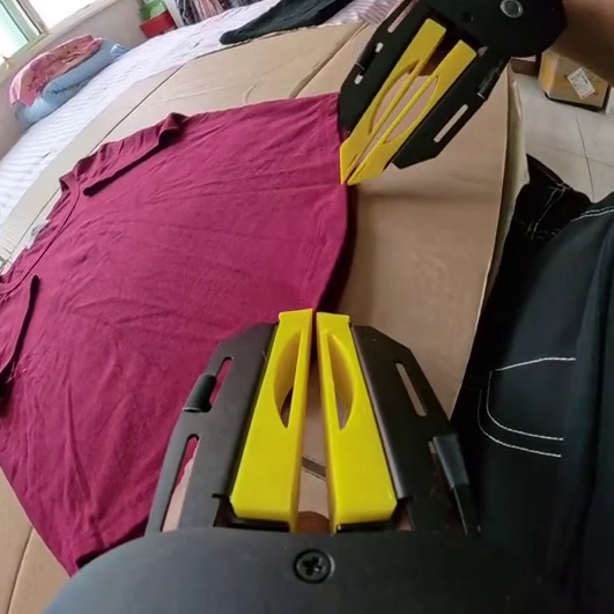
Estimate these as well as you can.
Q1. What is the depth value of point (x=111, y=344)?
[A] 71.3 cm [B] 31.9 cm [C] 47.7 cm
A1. B

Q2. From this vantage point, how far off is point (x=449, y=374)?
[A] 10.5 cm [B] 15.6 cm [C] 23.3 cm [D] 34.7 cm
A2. C

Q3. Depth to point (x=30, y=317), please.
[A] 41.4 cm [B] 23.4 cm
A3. A

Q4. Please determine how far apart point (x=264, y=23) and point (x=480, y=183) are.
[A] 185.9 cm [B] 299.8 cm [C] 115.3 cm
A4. C

